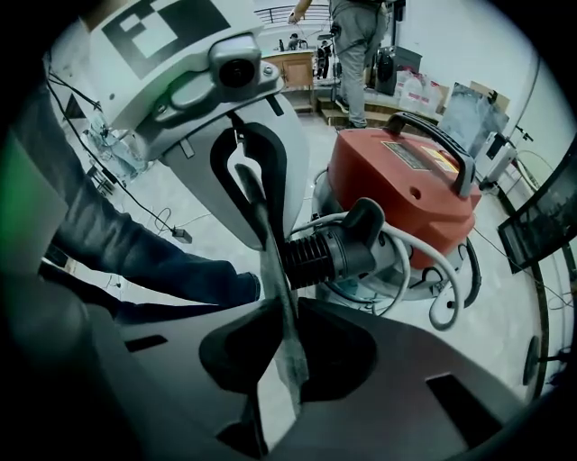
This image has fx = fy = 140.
Looking through the camera, the surface at (270, 231) is about 119 mm away.
Looking through the camera, the surface at (278, 196) is about 114 mm away.
Looking through the camera, the surface at (325, 124) is about 1187 mm away.
